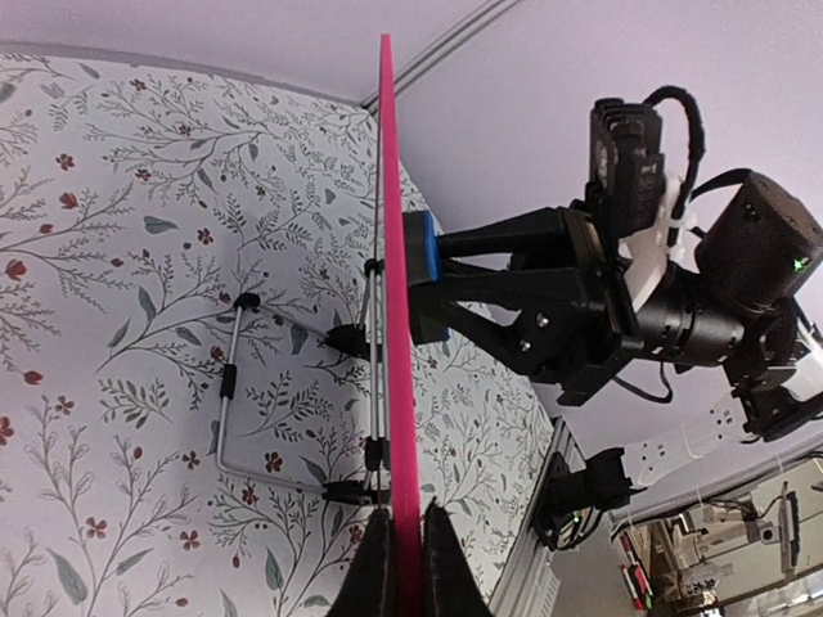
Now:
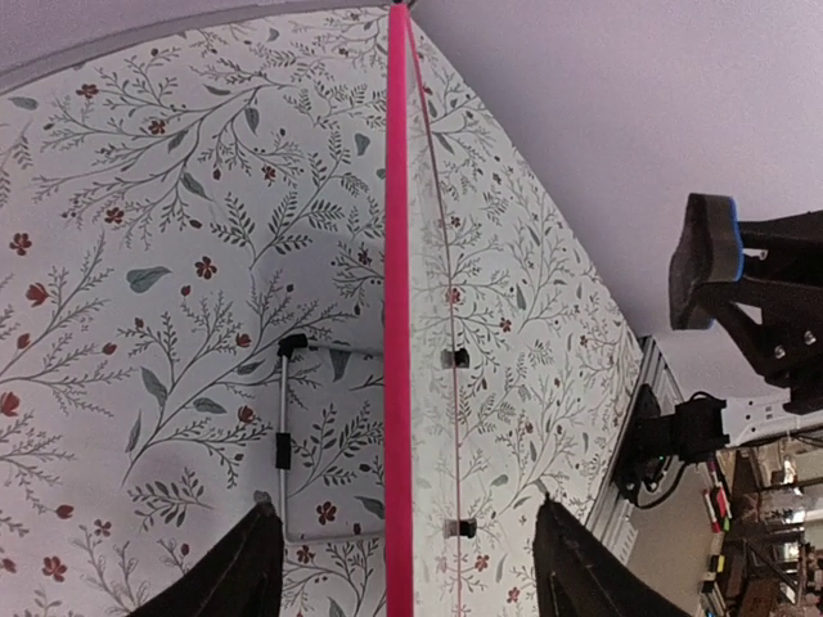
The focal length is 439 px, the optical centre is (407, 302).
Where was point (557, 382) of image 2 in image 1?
[476, 423]
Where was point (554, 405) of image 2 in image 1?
[474, 441]
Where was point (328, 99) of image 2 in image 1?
[308, 158]
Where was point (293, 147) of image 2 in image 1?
[280, 181]
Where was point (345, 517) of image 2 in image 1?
[289, 472]
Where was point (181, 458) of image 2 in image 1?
[155, 369]
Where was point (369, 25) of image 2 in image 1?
[343, 117]
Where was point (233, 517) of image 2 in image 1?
[189, 436]
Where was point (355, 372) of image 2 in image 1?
[309, 353]
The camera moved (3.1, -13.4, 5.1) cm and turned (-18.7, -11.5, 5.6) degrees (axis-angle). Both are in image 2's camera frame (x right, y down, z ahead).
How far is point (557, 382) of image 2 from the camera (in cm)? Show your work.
Same point in image 1: (476, 423)
Lens distortion: small
Without the rotation = (476, 423) rotated by (18.7, 11.5, -5.6) degrees = (572, 267)
Disparity in y = 267 − 382 = -115 px
Pixels from centre = 267 − 302 = -35 px
Depth = (focal length × move down − pixels from centre × move ahead) ÷ disparity = (439 × (-13.4) − (-35) × 5.1) ÷ (-115) = (-5882.6 − (-178.5)) ÷ (-115) = -5704.1 ÷ (-115) = 49.6 cm
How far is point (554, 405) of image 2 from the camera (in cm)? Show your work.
Same point in image 1: (474, 441)
Lens distortion: too large to triangulate
Depth by eye ≈ 48.3 cm
